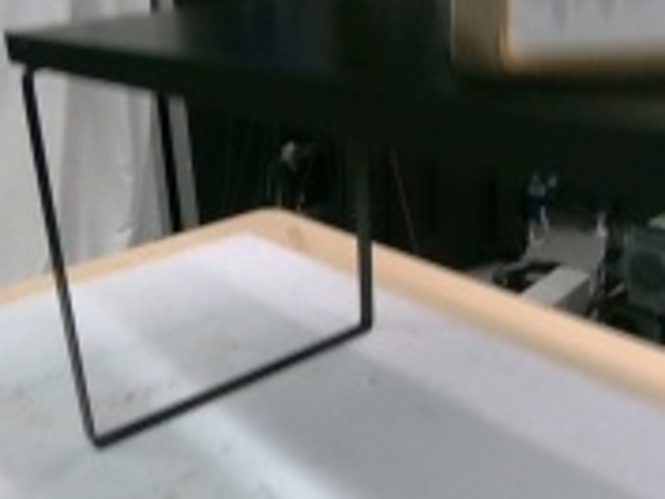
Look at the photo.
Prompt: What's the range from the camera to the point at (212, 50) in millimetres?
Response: 259 millimetres.

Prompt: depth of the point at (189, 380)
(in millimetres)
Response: 492 millimetres.

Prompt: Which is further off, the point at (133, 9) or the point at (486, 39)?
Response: The point at (133, 9).

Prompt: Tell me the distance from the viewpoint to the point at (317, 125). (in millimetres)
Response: 211 millimetres.

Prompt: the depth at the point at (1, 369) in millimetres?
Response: 517 millimetres.

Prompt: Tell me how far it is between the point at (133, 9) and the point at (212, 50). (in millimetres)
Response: 1744 millimetres.

